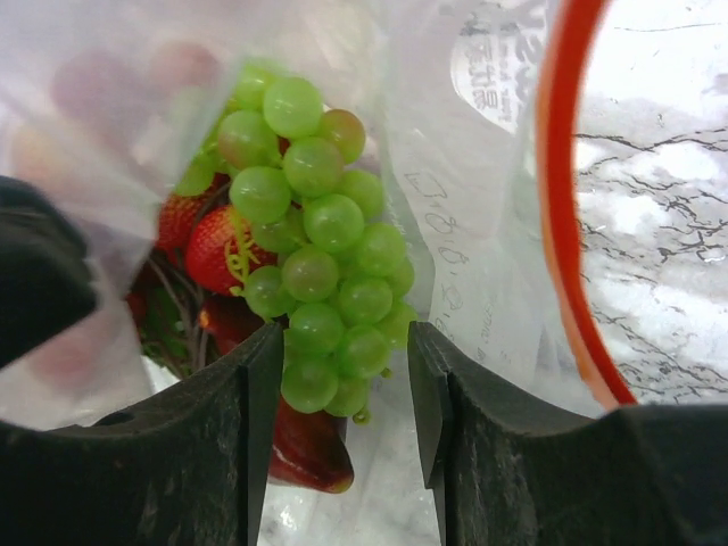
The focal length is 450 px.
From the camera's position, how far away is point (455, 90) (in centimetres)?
20.2

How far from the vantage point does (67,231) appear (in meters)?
0.05

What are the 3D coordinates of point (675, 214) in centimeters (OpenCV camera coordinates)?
(11.8, -2.3, 16.9)

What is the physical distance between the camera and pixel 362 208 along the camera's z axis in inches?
6.58

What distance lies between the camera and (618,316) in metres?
0.17

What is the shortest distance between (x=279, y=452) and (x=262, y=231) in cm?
8.5

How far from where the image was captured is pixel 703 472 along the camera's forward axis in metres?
0.03

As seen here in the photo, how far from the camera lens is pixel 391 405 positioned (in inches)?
8.12

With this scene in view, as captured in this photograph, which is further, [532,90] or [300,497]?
[300,497]

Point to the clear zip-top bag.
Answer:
(461, 228)

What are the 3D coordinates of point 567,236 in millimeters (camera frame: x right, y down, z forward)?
(82, -16, 182)

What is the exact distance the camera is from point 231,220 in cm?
16.7

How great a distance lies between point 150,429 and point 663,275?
0.18 m

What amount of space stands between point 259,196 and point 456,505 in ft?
0.37

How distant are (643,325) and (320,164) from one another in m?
0.14

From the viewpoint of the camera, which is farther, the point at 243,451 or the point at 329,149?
the point at 329,149

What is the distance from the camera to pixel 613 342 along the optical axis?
0.17 metres

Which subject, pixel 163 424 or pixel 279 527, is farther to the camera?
pixel 279 527
